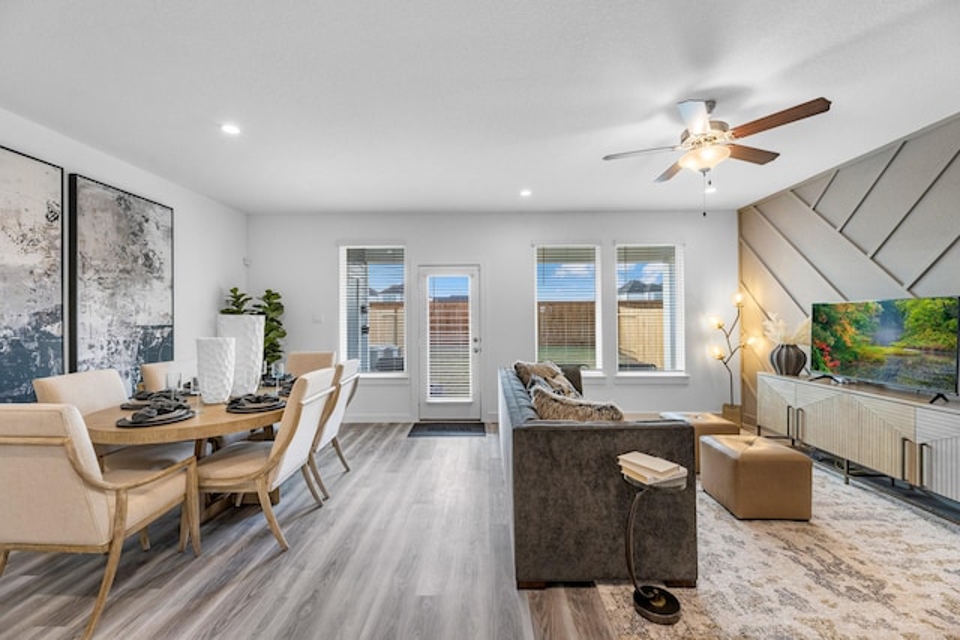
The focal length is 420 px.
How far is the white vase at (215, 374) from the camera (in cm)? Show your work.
Opposite edges: (214, 337), (214, 404)
Physical span: about 40.0 cm
Span in the image = 404 - 337 = 67 px
Distance from the camera = focal length * physical span / span in the image = 420 * 40.0 / 67 = 250.7 cm
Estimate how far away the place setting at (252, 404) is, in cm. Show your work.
Opposite edges: (227, 404), (286, 402)
Physical span: about 33.5 cm
Span in the image = sqrt((286 - 227)^2 + (404 - 402)^2) = 59 px
Distance from the camera = focal length * physical span / span in the image = 420 * 33.5 / 59 = 238.5 cm
